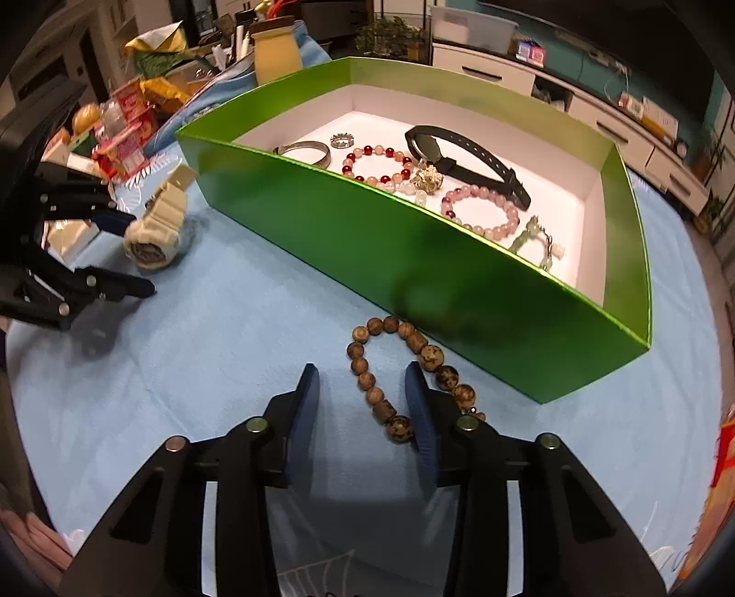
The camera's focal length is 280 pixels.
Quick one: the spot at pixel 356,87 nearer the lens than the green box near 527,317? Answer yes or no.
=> no
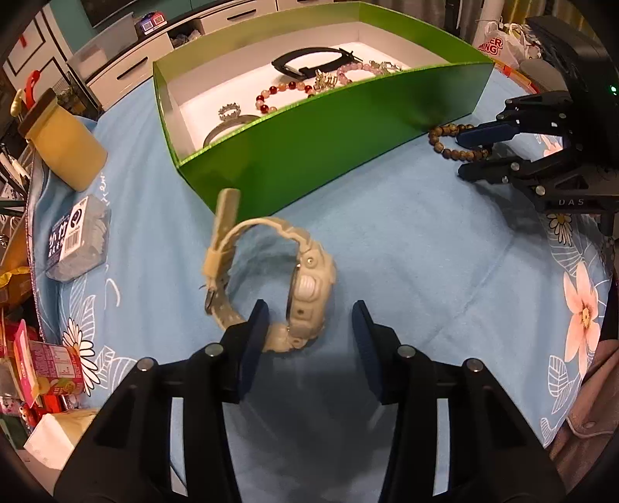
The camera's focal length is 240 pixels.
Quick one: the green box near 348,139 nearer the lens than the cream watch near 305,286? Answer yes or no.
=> no
